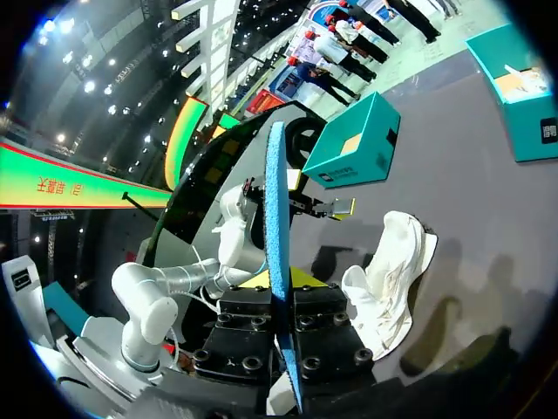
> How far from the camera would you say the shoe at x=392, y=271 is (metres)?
0.217 metres.
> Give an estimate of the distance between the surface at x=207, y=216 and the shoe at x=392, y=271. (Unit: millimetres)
2587 millimetres.
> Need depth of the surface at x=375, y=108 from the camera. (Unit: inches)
19.2 inches.
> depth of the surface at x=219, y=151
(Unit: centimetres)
260.2 centimetres.
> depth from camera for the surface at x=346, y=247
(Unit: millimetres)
512 millimetres.
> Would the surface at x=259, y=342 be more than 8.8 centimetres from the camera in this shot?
No.
